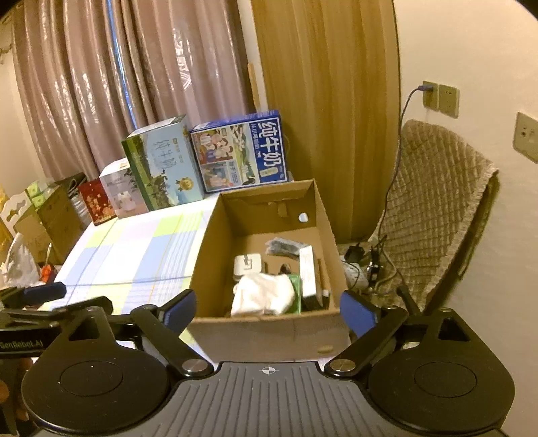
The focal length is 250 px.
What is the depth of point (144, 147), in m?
0.660
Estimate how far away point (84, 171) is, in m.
1.478
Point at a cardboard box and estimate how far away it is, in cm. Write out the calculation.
Pixel: (241, 151)
Edges: (197, 160), (283, 145)
Apparent size = √((283 − 197)² + (160 − 145)²) = 87 px
Physical size ≈ 27.2 cm
Depth = focal length × physical size ÷ apparent size = 250 × 27.2 ÷ 87 = 78.2 cm
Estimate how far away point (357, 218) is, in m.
1.066
